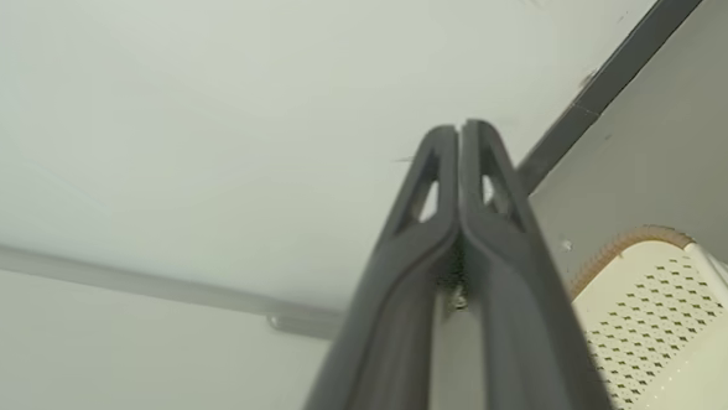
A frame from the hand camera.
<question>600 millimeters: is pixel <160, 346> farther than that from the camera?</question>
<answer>Yes.</answer>
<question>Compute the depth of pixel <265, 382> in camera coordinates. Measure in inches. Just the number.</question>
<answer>34.9</answer>
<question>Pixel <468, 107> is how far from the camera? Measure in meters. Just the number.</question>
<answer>0.714</answer>
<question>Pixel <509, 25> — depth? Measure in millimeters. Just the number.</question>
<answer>631</answer>
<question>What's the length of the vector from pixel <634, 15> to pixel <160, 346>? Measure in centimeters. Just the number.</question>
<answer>71.0</answer>
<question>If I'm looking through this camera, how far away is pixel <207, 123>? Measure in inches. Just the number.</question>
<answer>28.2</answer>
